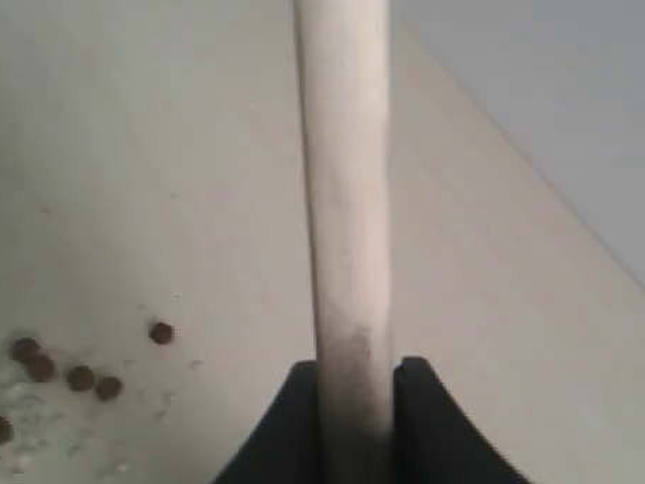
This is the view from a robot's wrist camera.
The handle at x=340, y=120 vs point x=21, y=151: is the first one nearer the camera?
yep
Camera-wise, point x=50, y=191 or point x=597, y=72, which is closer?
point x=50, y=191
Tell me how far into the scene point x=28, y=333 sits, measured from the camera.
0.226 meters
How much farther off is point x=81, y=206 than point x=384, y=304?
0.185 meters
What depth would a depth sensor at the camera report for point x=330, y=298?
0.085 meters
